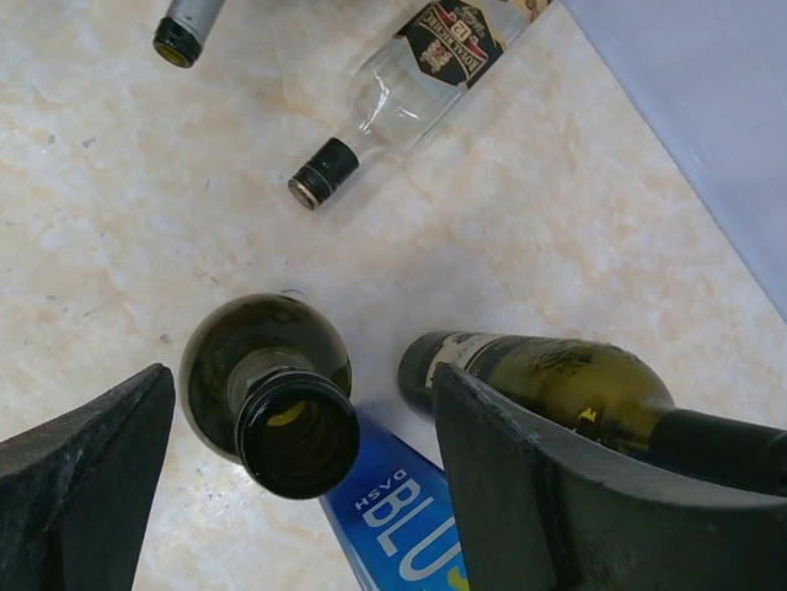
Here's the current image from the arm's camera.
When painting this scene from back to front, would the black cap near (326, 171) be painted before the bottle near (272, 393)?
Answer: Yes.
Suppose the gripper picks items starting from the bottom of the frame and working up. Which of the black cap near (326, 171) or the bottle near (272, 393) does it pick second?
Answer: The black cap.
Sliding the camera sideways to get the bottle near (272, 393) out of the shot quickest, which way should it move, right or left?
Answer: Right.
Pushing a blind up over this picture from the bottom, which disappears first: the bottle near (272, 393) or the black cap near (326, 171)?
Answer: The bottle.
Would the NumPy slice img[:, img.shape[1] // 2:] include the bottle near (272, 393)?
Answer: No.
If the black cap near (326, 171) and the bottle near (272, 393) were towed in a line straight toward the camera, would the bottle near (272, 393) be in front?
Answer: Yes.
